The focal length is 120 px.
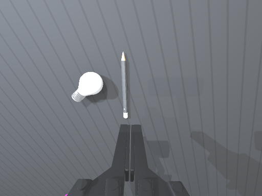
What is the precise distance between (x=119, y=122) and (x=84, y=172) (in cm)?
18.6

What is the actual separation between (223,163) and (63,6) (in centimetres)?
40.4

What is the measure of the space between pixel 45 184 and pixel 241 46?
53.0 cm

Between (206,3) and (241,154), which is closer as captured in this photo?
(206,3)

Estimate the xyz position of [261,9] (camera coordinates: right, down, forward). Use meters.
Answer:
(0.158, -0.108, 0.146)

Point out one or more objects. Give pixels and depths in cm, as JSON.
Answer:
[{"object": "pencil", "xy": [124, 86], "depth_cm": 19.0}, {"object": "bulb", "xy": [88, 86], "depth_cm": 16.5}]

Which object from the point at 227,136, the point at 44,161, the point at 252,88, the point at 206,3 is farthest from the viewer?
the point at 44,161

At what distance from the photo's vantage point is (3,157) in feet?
0.967

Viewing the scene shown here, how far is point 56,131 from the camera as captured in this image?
249 millimetres

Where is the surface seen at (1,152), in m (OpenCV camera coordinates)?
(-0.307, 0.129, 0.286)

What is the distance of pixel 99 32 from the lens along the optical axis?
0.545ft

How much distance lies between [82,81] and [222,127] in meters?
0.256

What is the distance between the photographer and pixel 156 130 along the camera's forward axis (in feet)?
0.768

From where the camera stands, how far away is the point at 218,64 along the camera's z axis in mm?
176

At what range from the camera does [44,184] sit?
33.5 cm

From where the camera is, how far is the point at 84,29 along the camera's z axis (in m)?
0.165

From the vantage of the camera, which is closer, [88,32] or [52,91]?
[88,32]

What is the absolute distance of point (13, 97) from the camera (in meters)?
0.218
